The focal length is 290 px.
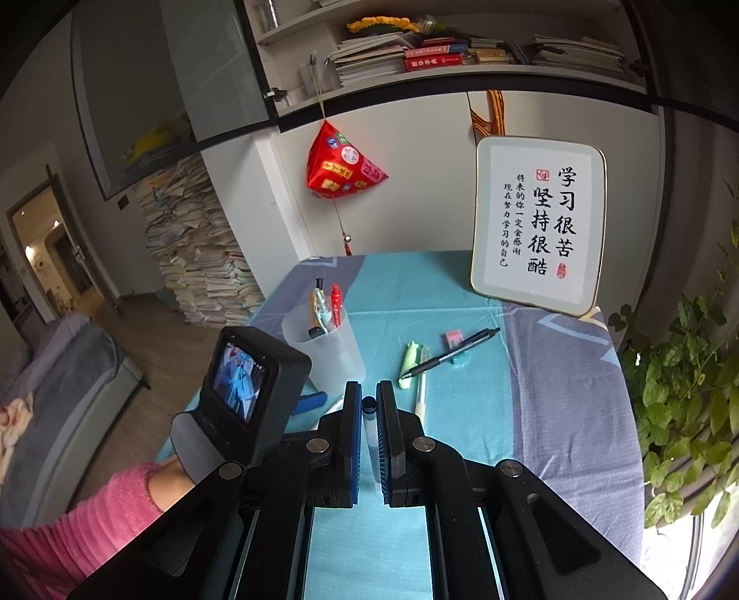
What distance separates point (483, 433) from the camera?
247mm

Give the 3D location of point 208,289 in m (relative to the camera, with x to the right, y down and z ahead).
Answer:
(-0.814, -0.135, 1.293)

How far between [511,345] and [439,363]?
0.325ft

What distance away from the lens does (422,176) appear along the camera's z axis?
627 mm

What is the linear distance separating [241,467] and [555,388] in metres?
0.308

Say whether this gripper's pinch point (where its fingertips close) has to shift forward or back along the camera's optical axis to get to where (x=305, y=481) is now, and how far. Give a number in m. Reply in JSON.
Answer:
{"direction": "back", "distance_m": 0.067}

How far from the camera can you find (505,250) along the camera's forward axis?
36.1cm

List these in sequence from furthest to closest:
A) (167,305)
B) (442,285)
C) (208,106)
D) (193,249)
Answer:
1. (167,305)
2. (193,249)
3. (208,106)
4. (442,285)

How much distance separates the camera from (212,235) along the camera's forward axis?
3.309 ft

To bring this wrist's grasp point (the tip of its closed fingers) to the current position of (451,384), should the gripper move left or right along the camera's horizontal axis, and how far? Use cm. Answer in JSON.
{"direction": "right", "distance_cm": 9.4}

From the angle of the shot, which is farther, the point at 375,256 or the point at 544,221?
the point at 375,256

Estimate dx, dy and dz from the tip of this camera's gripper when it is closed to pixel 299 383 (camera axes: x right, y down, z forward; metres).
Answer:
(-0.045, 0.008, 0.048)

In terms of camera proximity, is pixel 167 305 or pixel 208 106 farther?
pixel 167 305

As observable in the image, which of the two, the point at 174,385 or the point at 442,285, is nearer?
the point at 442,285

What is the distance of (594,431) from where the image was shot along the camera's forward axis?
20.1 cm

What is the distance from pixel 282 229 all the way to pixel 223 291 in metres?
0.655

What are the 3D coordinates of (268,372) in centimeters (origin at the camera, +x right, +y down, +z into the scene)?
(-6.1, 3.5, 16.6)

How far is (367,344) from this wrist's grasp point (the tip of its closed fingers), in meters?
0.255

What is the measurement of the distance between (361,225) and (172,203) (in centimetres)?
92.2

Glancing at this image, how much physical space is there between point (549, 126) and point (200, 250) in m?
1.376

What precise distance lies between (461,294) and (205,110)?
862 mm

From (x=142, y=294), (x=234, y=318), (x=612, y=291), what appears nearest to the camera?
(x=612, y=291)

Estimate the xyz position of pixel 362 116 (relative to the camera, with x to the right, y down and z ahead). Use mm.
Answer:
(-12, -477, 562)

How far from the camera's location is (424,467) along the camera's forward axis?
2.82 inches

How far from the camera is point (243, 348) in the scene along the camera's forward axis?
0.608ft

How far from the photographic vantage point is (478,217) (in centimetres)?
37.2

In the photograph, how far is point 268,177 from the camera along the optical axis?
686 millimetres
